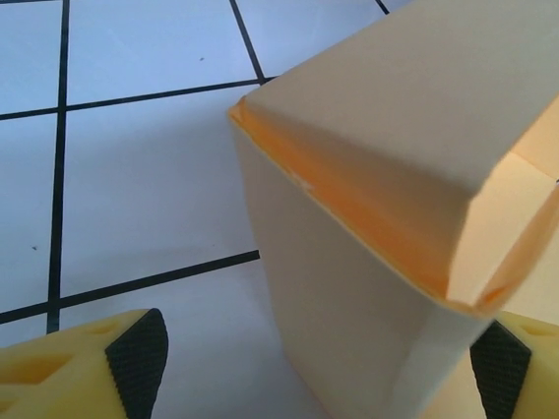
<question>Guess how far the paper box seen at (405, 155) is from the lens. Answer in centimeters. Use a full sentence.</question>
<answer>In camera coordinates, the paper box seen at (405, 155) has a depth of 5.8 cm.</answer>
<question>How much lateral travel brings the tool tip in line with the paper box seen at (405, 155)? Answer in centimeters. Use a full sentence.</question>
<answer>With respect to the gripper tips, the lateral displacement of the paper box seen at (405, 155) is 1.3 cm right.</answer>
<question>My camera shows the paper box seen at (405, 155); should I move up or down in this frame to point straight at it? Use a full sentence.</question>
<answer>In the camera picture, the jaws need to travel toward the paper box seen at (405, 155) by going up.</answer>
